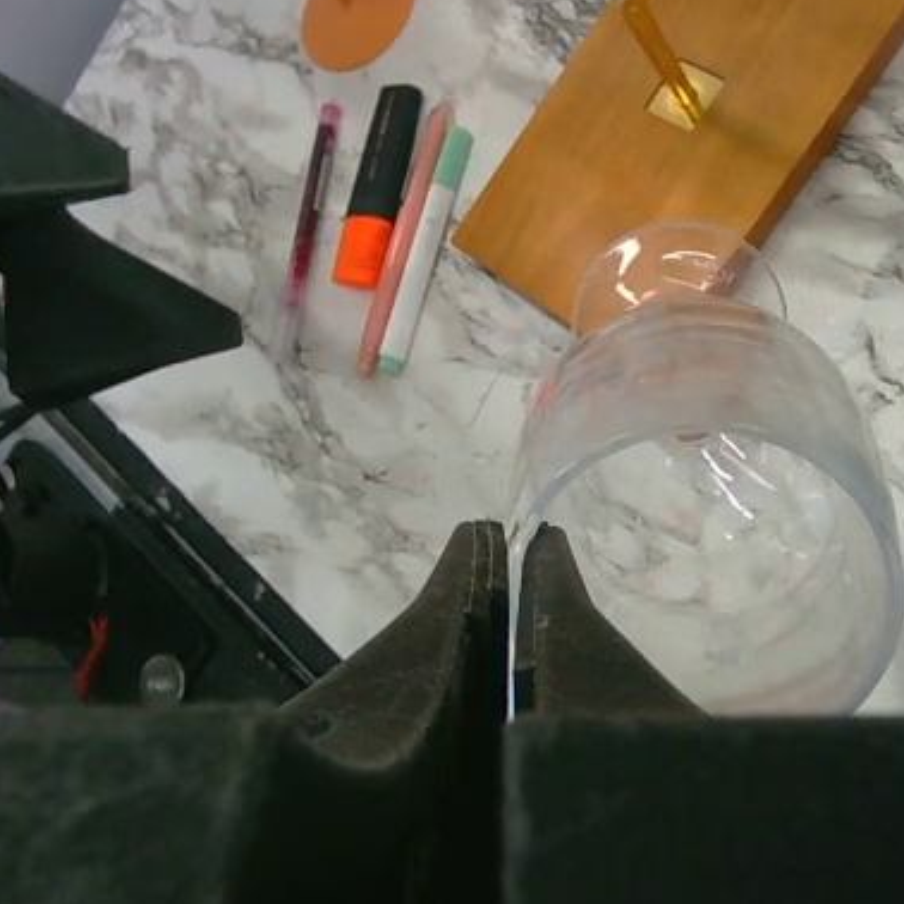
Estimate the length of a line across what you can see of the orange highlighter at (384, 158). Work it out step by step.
True size ≈ 10.4 cm
Endpoints: (353, 284), (403, 87)
Size in the image = √((403 − 353)² + (284 − 87)²) = 203 px
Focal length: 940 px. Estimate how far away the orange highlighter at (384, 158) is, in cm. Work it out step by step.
Depth = focal length × true size / size in the image = 940 × 10.4 / 203 = 48.2 cm
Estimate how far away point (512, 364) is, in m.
0.424
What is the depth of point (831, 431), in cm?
16.1
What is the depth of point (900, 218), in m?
0.362
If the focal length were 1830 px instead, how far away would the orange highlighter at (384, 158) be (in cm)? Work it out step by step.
Depth = focal length × true size / size in the image = 1830 × 10.4 / 203 = 93.8 cm
